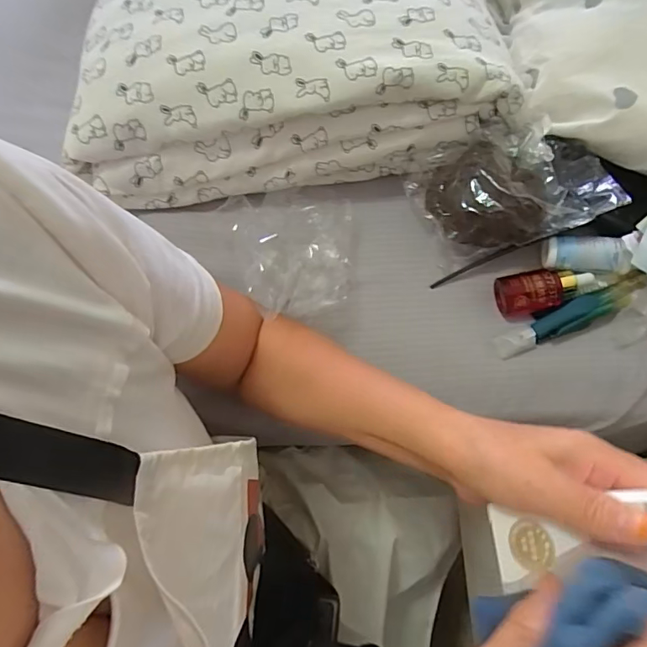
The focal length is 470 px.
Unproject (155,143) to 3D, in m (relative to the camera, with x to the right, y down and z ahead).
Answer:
(-0.148, -0.162, 0.422)

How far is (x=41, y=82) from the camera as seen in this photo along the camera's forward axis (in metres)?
0.59

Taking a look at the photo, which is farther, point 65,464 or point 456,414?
point 456,414

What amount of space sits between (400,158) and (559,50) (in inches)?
7.46

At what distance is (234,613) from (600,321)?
0.36m

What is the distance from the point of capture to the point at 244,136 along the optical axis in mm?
417

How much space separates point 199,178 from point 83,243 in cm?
23.5

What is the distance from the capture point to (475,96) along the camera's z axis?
38.0 centimetres

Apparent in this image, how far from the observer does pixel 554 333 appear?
0.40m

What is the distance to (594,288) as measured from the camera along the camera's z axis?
41.5 centimetres

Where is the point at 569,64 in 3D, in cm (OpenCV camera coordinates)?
(23.7, -24.9, 40.2)

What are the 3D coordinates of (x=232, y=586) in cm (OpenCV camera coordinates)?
(-4.8, 14.4, 28.8)

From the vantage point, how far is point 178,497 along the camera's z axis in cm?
27.0

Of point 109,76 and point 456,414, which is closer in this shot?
point 456,414

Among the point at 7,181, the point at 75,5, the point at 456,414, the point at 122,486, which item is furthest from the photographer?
the point at 75,5

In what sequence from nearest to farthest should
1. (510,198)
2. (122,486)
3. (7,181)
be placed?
(7,181) < (122,486) < (510,198)

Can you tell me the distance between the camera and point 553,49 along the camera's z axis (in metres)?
0.41

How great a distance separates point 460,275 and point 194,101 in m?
0.28

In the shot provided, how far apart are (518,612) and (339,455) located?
328 millimetres

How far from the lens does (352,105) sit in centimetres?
38.8

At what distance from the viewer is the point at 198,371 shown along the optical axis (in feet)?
1.27

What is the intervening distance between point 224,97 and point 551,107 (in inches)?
12.00

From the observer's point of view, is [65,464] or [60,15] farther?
[60,15]
